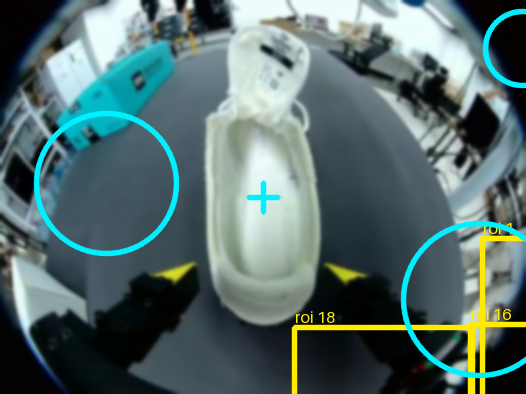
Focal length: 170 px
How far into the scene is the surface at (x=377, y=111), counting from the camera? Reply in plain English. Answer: About 11.7 inches from the camera.
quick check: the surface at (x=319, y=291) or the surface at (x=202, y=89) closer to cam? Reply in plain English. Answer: The surface at (x=319, y=291) is closer.
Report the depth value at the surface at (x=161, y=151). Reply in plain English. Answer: Around 10.0 inches.
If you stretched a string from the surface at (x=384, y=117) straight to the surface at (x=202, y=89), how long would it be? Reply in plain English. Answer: Just about 17.6 inches.
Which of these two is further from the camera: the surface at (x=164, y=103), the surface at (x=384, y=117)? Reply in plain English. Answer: The surface at (x=164, y=103) sits farther back.
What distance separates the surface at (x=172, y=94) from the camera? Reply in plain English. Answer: Around 14.2 inches.
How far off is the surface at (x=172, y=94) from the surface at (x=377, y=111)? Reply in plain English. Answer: 20.6 inches
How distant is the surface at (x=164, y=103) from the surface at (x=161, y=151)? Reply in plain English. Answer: Best guess: 7.7 inches.
